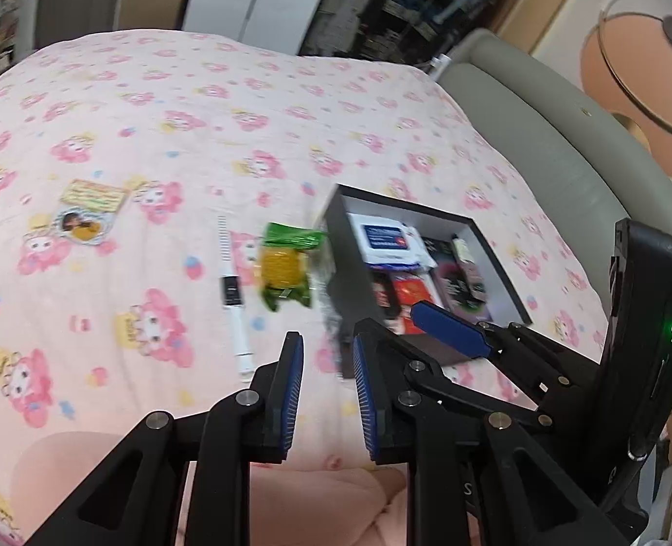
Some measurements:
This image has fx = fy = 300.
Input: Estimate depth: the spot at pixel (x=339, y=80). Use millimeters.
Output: 950 mm.
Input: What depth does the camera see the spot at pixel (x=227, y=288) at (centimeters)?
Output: 35.2 cm.
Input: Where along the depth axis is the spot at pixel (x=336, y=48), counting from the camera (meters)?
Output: 1.591 m.
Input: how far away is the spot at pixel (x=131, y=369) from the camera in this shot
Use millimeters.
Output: 246 mm.
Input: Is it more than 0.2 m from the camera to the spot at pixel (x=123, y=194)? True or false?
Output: True.
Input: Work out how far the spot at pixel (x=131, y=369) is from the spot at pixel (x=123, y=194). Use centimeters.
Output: 26.0 cm.
